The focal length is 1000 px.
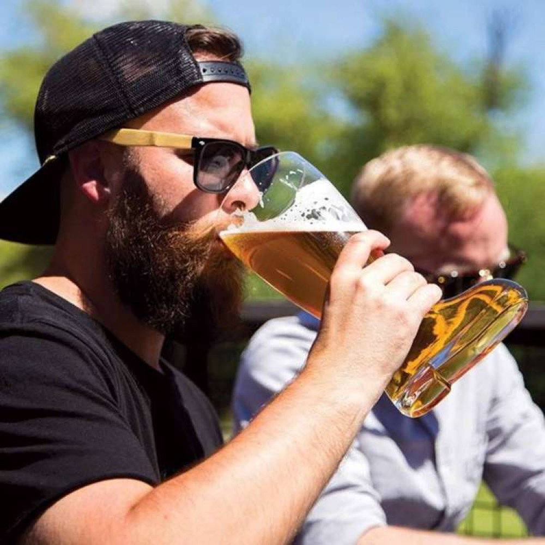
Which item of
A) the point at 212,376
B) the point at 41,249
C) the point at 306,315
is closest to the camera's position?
the point at 306,315

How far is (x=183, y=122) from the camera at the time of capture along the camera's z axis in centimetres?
218

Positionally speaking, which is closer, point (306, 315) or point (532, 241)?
point (306, 315)

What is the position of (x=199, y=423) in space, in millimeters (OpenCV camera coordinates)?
(-176, 365, 2426)

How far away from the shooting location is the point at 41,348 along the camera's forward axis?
1.70 meters

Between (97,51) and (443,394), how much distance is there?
42.2 inches

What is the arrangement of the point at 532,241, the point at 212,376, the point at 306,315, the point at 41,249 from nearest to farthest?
the point at 306,315 < the point at 212,376 < the point at 532,241 < the point at 41,249

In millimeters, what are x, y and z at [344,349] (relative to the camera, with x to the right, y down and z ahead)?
(118, 126, 1637)

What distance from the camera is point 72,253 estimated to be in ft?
7.10

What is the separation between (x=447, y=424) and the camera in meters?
2.82

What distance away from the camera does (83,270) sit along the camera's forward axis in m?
2.12

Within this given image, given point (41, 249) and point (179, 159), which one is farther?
point (41, 249)

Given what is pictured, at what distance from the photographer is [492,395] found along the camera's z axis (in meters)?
3.00

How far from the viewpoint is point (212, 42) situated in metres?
2.33

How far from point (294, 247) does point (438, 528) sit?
1.26 m

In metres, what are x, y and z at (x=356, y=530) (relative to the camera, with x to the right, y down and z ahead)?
(0.20, 0.62, 2.39)

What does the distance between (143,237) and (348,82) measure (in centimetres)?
2327

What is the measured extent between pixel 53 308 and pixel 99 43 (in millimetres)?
673

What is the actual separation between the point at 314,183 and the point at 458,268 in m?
1.36

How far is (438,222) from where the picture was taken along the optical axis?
3117mm

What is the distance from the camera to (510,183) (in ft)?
63.8

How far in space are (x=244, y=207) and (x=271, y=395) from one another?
0.90 m
